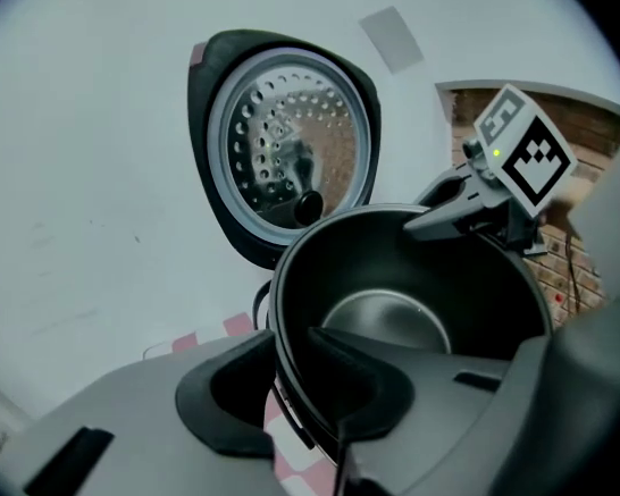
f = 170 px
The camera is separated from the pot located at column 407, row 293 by 0.190 meters.
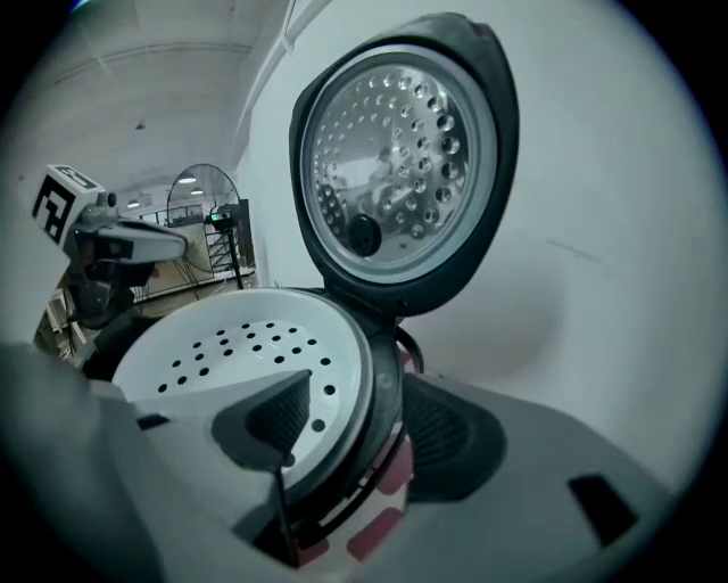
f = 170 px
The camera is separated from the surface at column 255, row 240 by 1.550 meters.
